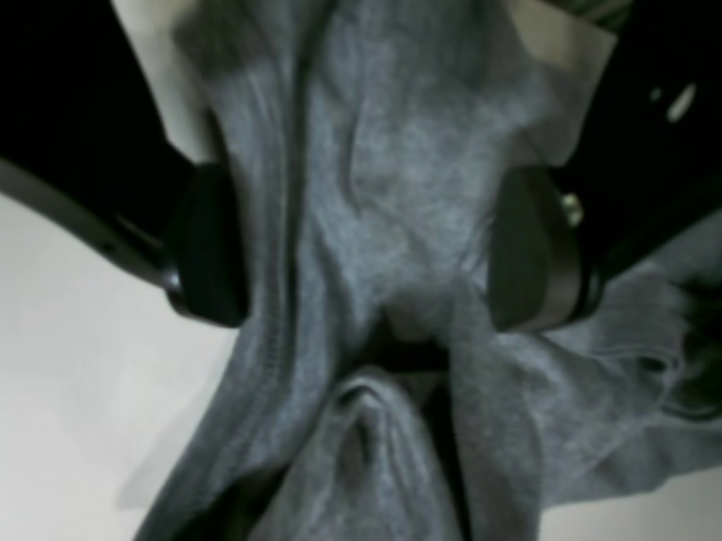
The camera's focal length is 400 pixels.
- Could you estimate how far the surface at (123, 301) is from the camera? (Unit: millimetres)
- Around 120 millimetres.
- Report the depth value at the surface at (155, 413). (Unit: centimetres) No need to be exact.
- I'd estimate 12 centimetres.
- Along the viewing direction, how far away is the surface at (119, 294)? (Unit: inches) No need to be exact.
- That's 5 inches.
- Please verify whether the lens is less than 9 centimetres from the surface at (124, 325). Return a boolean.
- False
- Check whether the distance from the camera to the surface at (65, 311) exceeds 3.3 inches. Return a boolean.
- True
